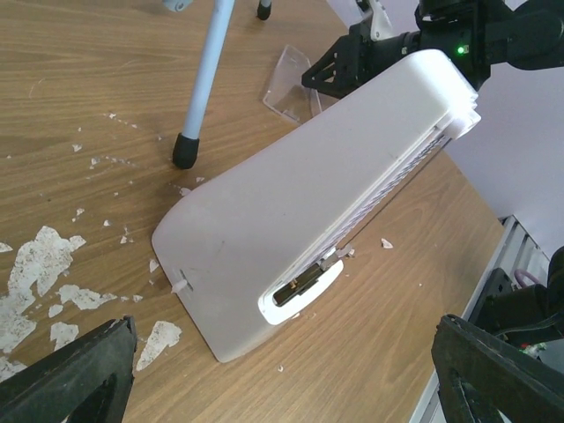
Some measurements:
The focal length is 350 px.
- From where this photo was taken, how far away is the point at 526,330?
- 38.0 cm.
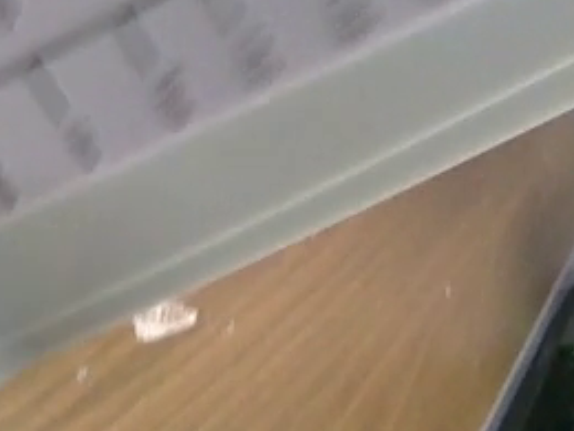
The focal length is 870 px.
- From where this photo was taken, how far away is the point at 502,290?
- 45.0 cm.
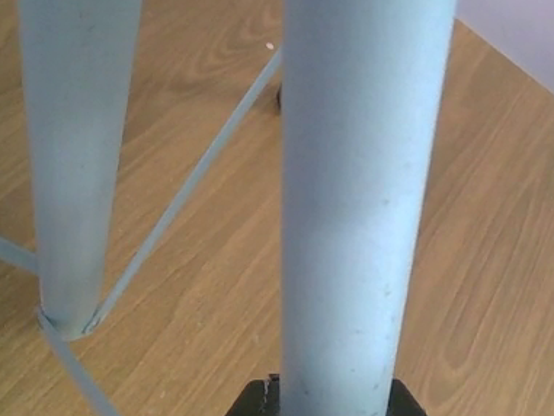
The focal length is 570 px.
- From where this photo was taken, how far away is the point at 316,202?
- 5.3 cm.
